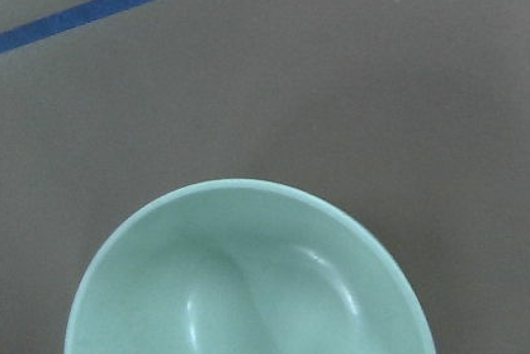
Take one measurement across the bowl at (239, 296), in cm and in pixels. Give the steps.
Real size ≈ 12.2 cm
Edge pixels: (76, 296), (415, 296)
Size in pixels = 415 − 76 = 339 px
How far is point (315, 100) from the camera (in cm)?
25.4
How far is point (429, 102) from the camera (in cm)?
24.3
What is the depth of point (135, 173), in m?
0.27
